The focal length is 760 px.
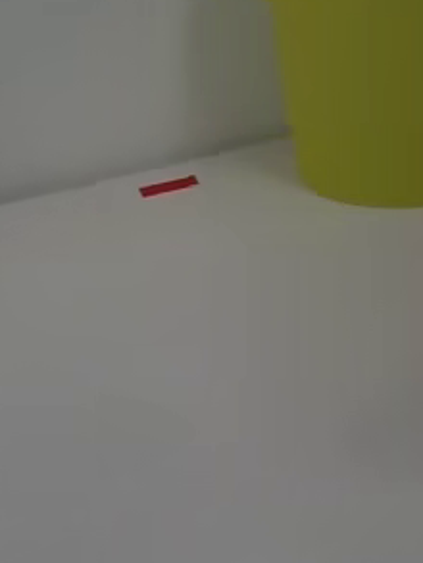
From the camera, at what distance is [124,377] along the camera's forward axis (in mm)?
411

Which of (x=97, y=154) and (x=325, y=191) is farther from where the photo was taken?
(x=97, y=154)

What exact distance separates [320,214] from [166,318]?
14.8 cm

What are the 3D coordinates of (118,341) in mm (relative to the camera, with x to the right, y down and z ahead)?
(-55, 36, 443)

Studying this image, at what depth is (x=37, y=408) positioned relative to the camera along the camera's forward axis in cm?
39.9

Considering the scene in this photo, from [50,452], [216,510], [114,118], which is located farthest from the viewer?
[114,118]

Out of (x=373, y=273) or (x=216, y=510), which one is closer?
(x=216, y=510)

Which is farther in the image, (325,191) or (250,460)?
(325,191)

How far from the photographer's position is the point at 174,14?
0.594 m

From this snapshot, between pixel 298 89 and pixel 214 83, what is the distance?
0.388 feet

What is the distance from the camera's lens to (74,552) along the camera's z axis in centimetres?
30.8

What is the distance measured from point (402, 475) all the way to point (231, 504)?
2.94 inches

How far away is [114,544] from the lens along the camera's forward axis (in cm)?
30.8

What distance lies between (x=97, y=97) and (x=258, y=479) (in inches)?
15.01

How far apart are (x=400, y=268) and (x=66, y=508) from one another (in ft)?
0.823

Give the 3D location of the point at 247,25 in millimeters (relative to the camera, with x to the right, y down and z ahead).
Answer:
(27, -195, 610)

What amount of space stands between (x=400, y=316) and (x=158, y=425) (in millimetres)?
150

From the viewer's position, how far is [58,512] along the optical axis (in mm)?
329

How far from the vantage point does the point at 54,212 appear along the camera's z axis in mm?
604

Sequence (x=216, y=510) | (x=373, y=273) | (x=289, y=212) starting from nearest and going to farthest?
(x=216, y=510)
(x=373, y=273)
(x=289, y=212)

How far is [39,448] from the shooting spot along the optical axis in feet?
1.210

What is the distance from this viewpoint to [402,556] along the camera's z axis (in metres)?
0.284

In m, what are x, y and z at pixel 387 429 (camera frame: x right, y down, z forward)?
(0.081, 0.069, 0.347)
